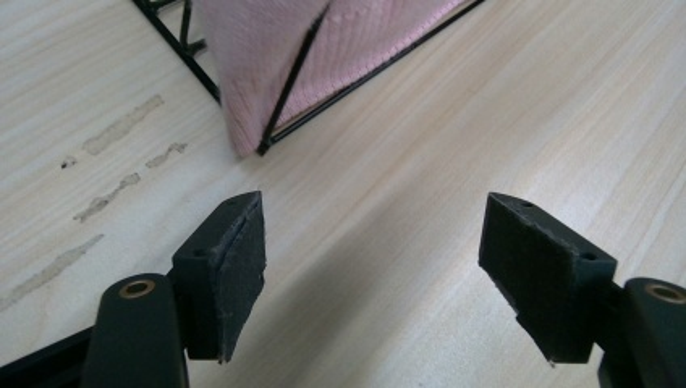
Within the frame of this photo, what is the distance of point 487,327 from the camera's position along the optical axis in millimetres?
147

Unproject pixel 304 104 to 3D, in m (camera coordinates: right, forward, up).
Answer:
(-0.018, 0.165, 0.042)

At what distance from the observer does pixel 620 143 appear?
0.606 feet

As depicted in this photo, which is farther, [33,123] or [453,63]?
[453,63]

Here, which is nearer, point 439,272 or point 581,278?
point 581,278

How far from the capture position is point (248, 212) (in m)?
0.089

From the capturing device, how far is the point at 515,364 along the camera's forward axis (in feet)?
0.471

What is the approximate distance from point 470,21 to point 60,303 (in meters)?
0.238

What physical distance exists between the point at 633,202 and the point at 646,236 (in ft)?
0.057

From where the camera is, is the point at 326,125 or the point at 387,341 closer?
the point at 387,341

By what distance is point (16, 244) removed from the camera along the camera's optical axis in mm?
136

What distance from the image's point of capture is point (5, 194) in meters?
0.141

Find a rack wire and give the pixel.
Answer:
[288, 86]

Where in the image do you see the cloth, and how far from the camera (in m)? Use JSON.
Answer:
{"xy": [267, 55], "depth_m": 0.100}

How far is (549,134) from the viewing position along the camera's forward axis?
0.181 m

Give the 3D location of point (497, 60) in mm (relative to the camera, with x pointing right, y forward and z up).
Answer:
(85, 193, 74)

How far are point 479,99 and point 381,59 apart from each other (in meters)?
0.056

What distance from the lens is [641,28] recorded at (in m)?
0.214

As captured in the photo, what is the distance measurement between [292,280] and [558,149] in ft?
0.486
